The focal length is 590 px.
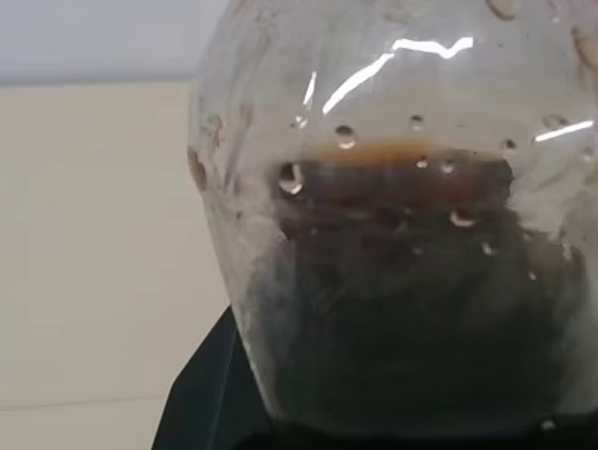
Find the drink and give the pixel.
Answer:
[415,288]

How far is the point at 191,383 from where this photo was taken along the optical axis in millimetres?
70

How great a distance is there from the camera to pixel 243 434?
0.063 metres

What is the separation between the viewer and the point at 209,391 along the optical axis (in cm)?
6.7

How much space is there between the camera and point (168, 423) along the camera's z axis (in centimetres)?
6.6
